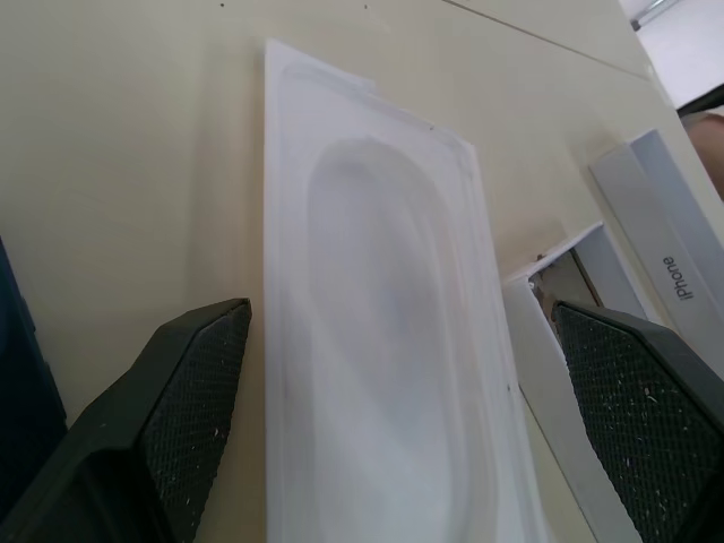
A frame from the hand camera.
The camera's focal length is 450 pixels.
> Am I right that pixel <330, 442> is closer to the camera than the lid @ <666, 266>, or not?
Yes
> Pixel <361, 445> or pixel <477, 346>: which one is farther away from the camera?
pixel <477, 346>
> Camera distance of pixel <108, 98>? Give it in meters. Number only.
0.101
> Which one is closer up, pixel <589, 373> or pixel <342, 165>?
pixel <589, 373>
